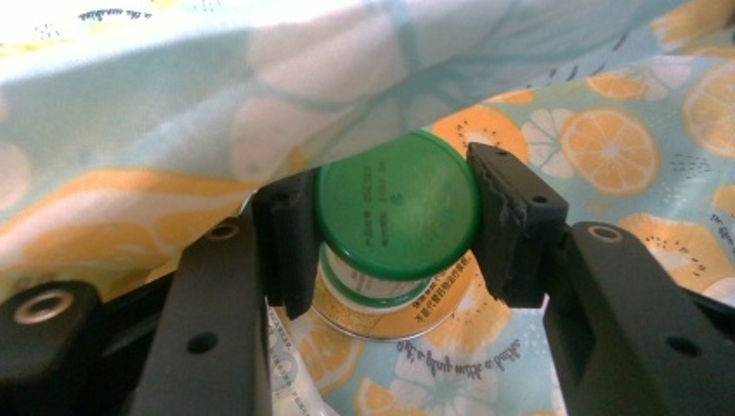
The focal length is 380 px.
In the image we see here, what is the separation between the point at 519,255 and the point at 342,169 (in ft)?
0.136

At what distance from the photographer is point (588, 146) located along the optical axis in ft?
0.620

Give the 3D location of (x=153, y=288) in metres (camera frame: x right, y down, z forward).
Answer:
(-0.040, 0.015, 0.071)

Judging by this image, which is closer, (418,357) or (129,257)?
(129,257)

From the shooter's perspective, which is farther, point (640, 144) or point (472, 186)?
point (640, 144)

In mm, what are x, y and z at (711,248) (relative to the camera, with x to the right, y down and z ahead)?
(150, 18, 163)

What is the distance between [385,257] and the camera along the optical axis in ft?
0.249

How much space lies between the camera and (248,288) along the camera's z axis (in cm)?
6.1

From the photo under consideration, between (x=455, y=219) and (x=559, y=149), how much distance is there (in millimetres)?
136

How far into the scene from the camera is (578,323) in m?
0.070

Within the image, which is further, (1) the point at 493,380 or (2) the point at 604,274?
(1) the point at 493,380

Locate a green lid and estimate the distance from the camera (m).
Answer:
(396,198), 0.081 m

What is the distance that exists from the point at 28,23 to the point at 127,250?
0.689ft

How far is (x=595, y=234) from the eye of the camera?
74 mm

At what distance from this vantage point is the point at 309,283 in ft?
0.282

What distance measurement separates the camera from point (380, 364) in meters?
0.143

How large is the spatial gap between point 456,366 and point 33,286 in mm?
130

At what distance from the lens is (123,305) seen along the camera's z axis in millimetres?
66
